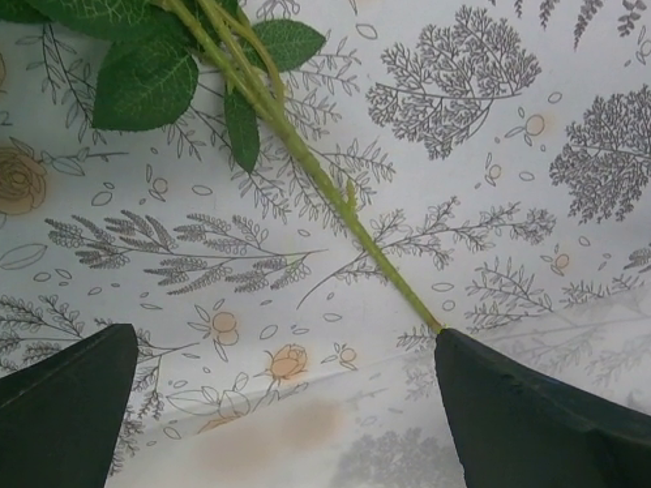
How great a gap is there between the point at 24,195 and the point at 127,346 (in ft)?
0.305

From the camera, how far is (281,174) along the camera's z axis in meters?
0.214

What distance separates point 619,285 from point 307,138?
0.612ft

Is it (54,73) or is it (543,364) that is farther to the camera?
(543,364)

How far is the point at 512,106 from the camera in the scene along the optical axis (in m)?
0.230

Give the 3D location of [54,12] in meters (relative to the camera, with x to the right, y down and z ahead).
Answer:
(-0.077, -0.066, 0.143)

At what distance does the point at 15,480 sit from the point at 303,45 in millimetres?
171

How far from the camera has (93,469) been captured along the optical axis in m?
0.112

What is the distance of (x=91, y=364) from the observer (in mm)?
113

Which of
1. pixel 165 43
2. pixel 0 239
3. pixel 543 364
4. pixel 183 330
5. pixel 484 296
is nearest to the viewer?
pixel 165 43

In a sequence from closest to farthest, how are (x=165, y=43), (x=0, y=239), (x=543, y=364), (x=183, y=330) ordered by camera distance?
1. (x=165, y=43)
2. (x=0, y=239)
3. (x=183, y=330)
4. (x=543, y=364)

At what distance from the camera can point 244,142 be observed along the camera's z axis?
8.01 inches

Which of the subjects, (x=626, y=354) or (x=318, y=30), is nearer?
(x=318, y=30)

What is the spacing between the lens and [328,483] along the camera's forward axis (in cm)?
27.5

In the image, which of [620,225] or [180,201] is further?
[620,225]

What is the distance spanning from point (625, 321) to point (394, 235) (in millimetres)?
150

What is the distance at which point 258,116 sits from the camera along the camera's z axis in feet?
0.668

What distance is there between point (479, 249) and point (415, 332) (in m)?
0.050

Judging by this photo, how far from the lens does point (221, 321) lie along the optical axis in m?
0.228

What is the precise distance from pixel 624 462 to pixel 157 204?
180 mm

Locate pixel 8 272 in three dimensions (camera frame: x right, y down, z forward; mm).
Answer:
(-129, 11, 198)

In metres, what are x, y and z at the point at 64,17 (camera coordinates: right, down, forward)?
(-0.075, -0.065, 0.145)

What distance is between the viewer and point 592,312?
28.0 centimetres
